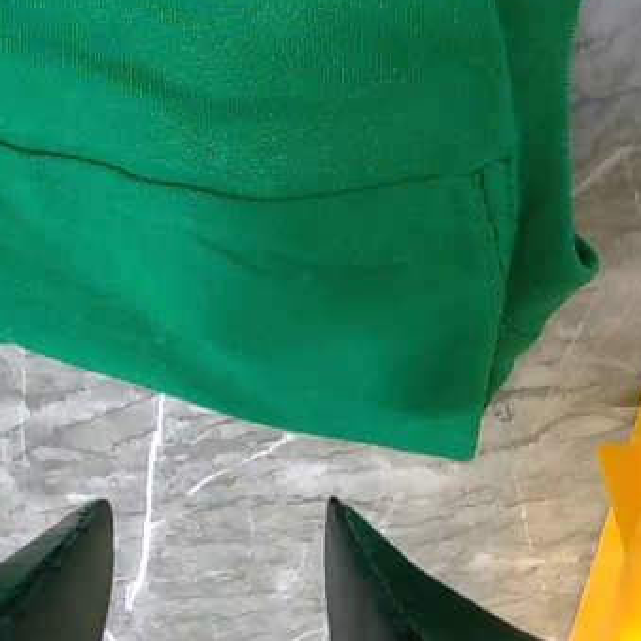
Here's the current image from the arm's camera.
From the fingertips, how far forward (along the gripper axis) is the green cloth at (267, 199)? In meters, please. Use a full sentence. Depth-wise, along the approach, the green cloth at (267, 199) lies in front of the fingers by 0.039 meters.
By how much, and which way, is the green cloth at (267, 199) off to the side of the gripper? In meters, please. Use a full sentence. Taken left-right from the claw, the green cloth at (267, 199) is located 0.010 meters to the right.
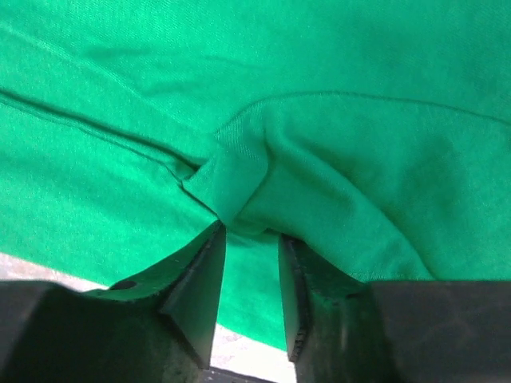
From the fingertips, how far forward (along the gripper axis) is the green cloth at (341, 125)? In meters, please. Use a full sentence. Depth-wise, along the approach, the green cloth at (341, 125) lies in front of the fingers by 0.009 meters.
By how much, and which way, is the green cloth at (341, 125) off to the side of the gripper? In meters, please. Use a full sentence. Taken left-right from the claw, the green cloth at (341, 125) is located 0.034 meters to the right.
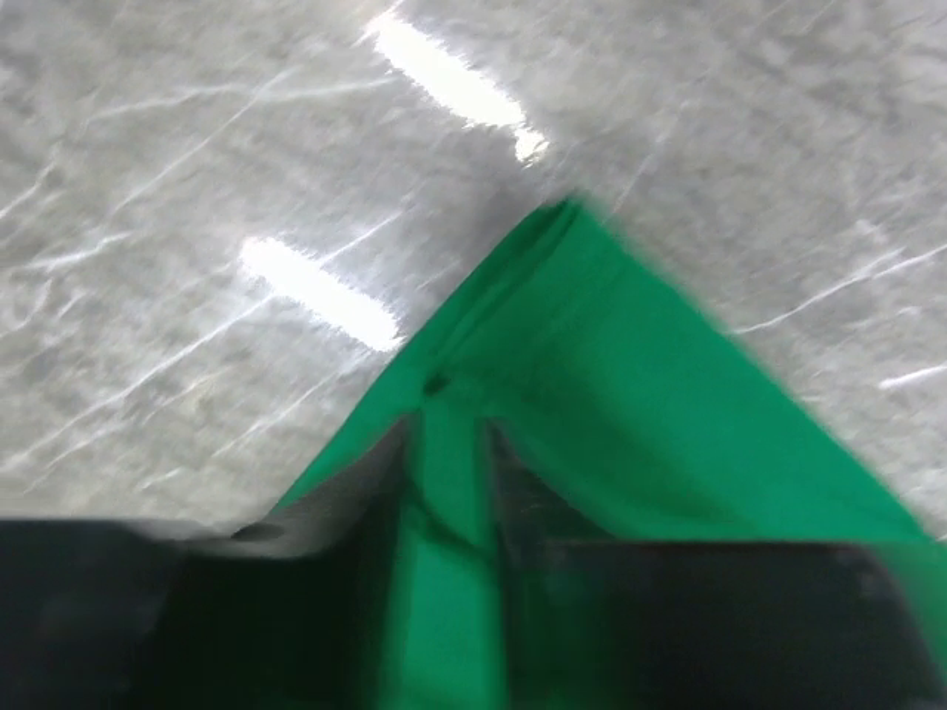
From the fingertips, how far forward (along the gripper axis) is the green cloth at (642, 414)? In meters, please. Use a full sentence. Depth-wise, along the approach, the green cloth at (642, 414) lies in front of the fingers by 0.037 meters.
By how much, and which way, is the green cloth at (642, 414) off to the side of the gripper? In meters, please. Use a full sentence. Taken left-right from the claw, the green cloth at (642, 414) is located 0.068 meters to the right.
